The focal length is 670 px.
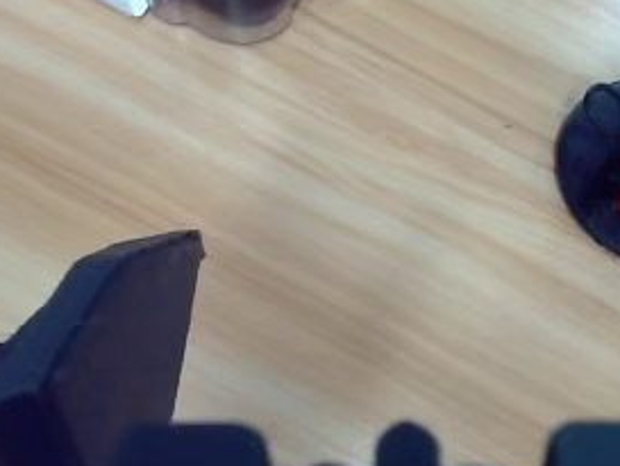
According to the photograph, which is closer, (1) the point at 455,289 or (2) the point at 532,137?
(1) the point at 455,289

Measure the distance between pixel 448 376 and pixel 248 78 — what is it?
0.19m

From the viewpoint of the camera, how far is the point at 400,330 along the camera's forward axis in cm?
33.7

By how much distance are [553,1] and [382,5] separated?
0.342 ft

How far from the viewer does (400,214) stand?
1.167 ft

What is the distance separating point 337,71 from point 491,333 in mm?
167

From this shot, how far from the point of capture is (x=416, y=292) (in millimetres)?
343

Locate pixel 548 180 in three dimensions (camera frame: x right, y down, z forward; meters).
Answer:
(0.132, -0.029, 0.363)

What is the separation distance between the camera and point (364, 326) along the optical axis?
1.108 ft

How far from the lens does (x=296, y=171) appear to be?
36.2cm

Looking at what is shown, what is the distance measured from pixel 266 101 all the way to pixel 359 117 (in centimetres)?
5.1

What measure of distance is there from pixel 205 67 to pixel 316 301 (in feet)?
0.47

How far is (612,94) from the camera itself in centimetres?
36.9

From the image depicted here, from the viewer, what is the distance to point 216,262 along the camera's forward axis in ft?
1.14

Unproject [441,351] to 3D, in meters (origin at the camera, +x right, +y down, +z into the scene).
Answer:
(0.066, 0.060, 0.334)

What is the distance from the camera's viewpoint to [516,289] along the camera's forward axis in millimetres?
344

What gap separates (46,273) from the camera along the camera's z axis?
34.4cm

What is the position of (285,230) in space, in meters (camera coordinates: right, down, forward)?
(-0.012, -0.001, 0.352)

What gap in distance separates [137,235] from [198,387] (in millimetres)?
82
